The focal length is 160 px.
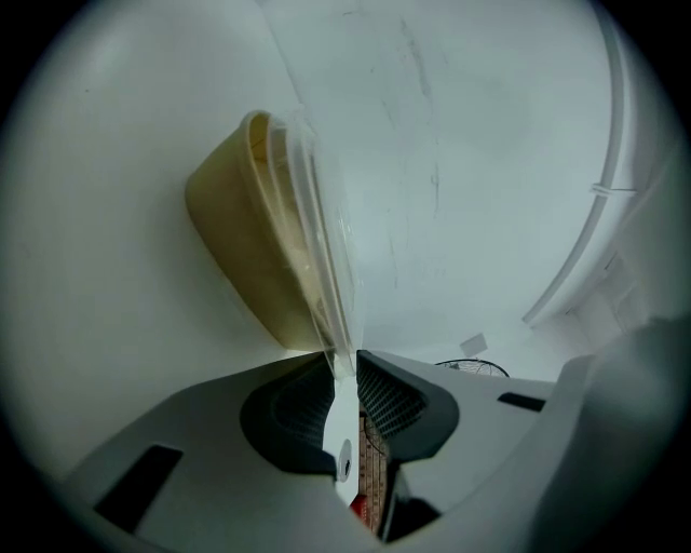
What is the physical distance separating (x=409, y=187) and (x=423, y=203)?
65 mm

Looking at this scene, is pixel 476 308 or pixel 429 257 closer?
pixel 429 257

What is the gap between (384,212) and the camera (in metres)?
0.431

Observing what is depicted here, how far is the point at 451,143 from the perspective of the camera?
0.940 ft

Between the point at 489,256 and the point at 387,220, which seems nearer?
the point at 387,220

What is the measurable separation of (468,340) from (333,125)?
165.4 centimetres

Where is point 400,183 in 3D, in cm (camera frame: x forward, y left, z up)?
(37.1, -13.7, 23.4)

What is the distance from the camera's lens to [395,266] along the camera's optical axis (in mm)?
579

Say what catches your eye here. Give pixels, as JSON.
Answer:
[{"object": "tan tub", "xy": [229, 217]}, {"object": "clear lid", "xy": [321, 243]}]

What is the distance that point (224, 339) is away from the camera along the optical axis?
0.086 m

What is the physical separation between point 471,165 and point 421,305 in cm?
63.6

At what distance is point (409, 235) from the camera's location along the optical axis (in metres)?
0.486

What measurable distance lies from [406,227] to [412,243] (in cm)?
6.9

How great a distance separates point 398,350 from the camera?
1.272 metres

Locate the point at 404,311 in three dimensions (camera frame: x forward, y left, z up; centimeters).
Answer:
(81.2, -30.4, -19.1)

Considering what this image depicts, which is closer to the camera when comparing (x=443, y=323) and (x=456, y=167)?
(x=456, y=167)

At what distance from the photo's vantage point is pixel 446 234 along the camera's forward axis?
47.8 centimetres

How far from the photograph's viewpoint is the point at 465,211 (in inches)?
16.30
